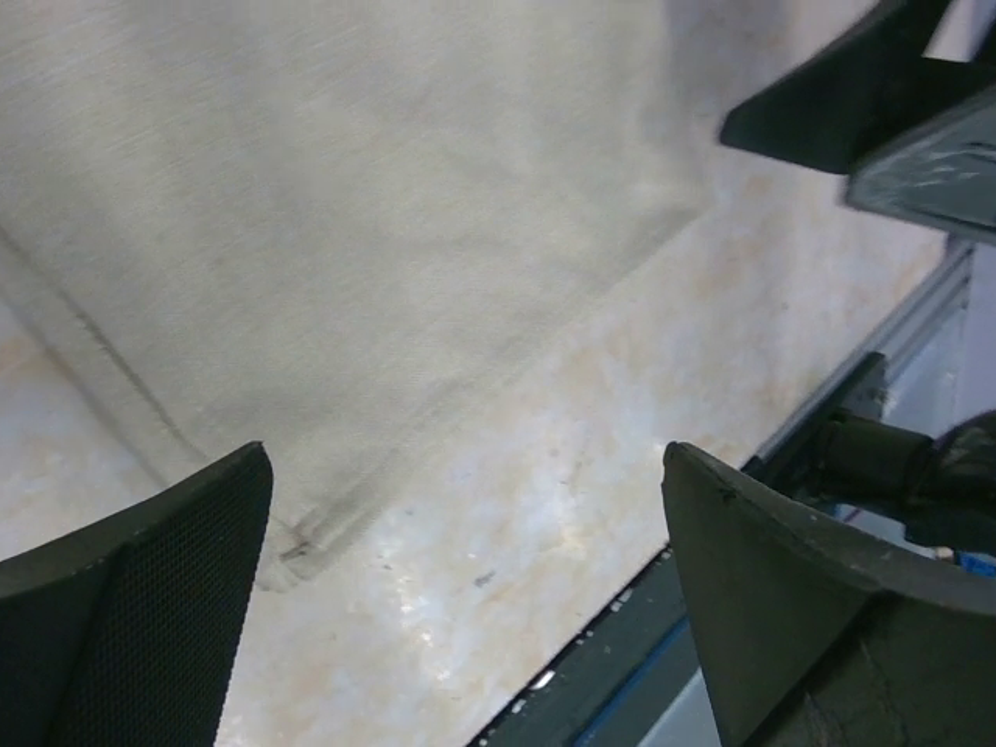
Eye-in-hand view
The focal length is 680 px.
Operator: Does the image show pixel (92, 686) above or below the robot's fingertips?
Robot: Below.
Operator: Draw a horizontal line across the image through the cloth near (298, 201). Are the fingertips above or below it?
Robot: Below.
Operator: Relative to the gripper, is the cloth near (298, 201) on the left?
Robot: Yes.
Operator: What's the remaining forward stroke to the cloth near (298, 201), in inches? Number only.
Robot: 3.3
